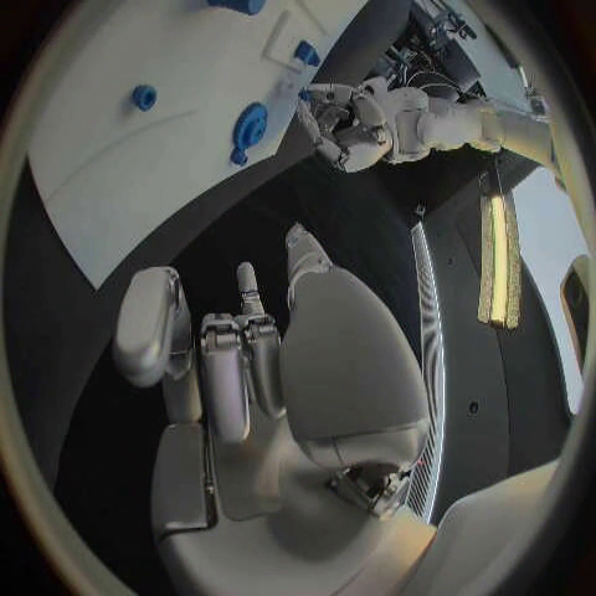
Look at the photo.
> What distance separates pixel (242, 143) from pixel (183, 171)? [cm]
Looks like 9.2 centimetres.
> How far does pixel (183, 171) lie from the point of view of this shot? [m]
Close to 0.146 metres.
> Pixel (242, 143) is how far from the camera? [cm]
Maybe 19.1 centimetres.
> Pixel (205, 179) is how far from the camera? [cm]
19.1 centimetres or so.
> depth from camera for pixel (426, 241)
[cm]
226.0 centimetres or so.
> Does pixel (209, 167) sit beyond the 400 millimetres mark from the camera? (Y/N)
N
